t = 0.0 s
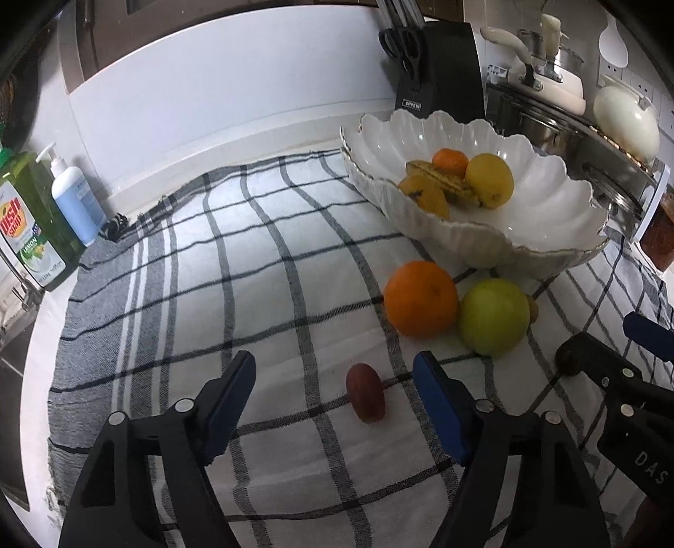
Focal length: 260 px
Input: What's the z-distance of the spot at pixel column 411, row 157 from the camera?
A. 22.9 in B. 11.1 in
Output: B. 11.1 in
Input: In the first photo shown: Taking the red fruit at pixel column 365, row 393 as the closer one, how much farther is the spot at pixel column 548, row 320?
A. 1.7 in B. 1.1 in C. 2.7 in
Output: B. 1.1 in
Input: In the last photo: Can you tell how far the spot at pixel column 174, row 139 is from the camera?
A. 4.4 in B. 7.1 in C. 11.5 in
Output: C. 11.5 in
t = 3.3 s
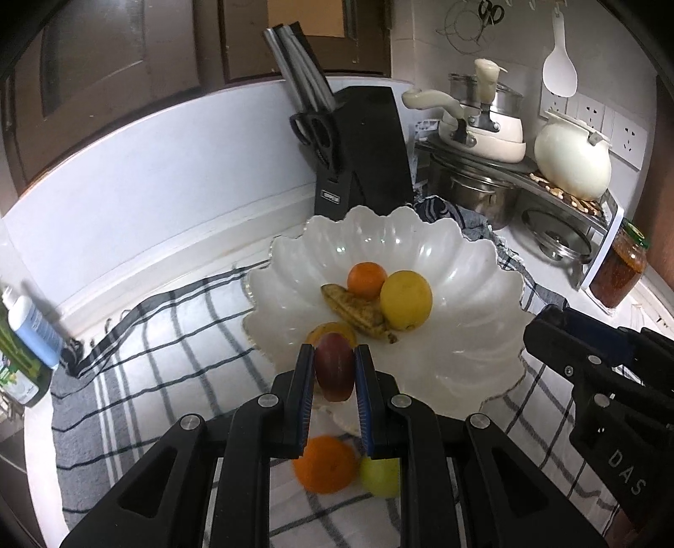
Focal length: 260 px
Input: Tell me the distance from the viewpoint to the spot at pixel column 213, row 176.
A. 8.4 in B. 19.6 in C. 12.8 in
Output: C. 12.8 in
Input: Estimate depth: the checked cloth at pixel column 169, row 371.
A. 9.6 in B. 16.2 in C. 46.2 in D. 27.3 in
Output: A. 9.6 in
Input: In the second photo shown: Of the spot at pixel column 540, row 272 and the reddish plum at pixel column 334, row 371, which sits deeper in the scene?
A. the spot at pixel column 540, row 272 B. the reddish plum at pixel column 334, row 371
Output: A. the spot at pixel column 540, row 272
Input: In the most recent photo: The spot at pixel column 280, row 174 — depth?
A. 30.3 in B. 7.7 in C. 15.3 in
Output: C. 15.3 in
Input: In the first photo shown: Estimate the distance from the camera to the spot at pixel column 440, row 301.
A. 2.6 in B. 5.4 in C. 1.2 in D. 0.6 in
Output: B. 5.4 in
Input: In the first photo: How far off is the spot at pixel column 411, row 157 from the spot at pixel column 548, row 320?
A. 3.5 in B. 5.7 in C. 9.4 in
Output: C. 9.4 in
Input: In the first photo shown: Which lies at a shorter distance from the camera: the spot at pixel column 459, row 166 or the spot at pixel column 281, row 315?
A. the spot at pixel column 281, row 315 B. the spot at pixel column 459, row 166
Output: A. the spot at pixel column 281, row 315
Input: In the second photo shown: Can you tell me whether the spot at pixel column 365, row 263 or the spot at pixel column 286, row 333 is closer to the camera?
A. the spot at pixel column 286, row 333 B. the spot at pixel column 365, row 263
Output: A. the spot at pixel column 286, row 333
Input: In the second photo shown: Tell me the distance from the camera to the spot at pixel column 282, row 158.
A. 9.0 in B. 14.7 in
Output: B. 14.7 in
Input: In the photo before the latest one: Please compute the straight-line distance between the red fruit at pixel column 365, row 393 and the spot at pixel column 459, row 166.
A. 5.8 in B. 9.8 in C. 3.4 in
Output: B. 9.8 in
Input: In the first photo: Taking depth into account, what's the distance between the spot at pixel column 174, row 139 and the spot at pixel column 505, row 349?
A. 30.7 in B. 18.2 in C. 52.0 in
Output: B. 18.2 in
